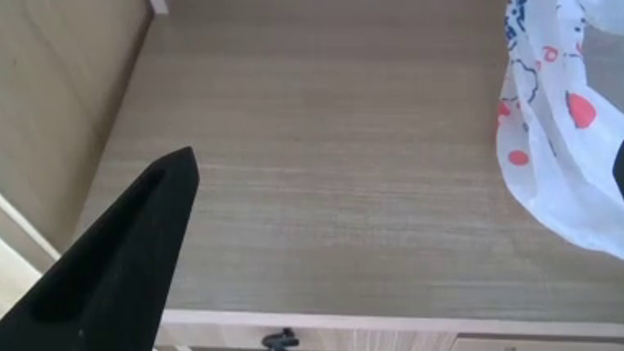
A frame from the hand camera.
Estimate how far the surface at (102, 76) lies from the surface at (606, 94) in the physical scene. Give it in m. 0.478 metres.
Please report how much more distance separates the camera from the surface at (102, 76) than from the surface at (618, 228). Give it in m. 0.140 metres.
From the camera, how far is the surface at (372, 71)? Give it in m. 0.532 metres.
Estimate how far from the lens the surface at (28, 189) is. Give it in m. 0.426 metres.
